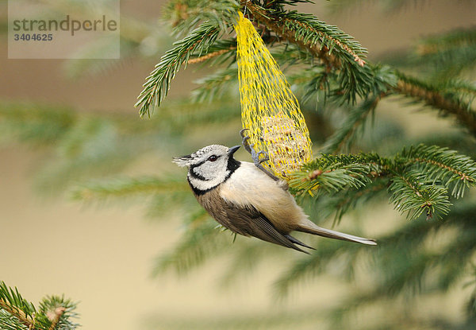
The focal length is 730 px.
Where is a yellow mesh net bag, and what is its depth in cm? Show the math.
Pixel: (270, 105)
Edge pixels: (239, 13), (292, 170)
Size in the image = √((292 - 239)² + (170 - 13)²) = 166 px
Actual size ≈ 9.9 cm
Distance from the camera = focal length · actual size / size in the image = 730 · 9.9 / 166 = 43.5 cm
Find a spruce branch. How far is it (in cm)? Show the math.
Pixel: (174, 64)
Edge pixels: (139, 111), (211, 24)
Size in the image = √((211 - 139)² + (111 - 24)²) = 113 px
Actual size ≈ 5.9 cm
Distance from the camera = focal length · actual size / size in the image = 730 · 5.9 / 113 = 38.1 cm
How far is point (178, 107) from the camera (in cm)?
55.6
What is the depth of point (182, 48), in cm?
38.2
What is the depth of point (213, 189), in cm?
45.3
